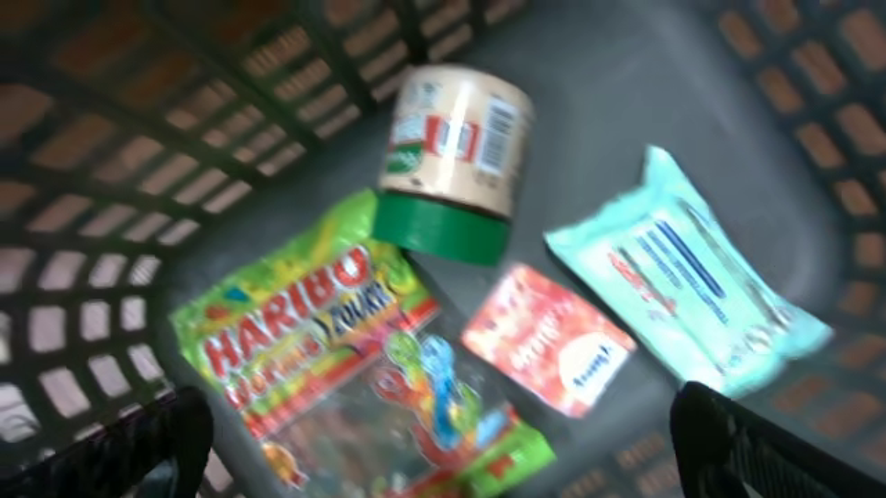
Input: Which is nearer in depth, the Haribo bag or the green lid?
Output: the green lid
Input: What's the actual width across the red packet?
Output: ~7.4 centimetres
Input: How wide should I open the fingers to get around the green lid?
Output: ~2.2 centimetres
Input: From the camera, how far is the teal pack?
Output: ~22.2 centimetres
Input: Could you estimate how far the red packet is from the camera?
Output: ~23.1 centimetres
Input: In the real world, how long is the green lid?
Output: ~6.2 centimetres
